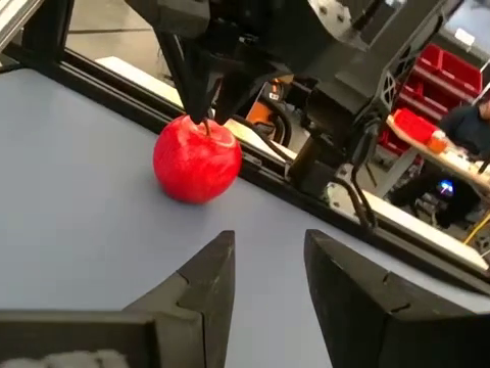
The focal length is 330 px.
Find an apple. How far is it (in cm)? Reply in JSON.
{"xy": [197, 159], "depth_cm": 28.1}
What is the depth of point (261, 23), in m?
0.214
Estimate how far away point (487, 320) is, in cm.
3.7
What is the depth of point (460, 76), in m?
3.585
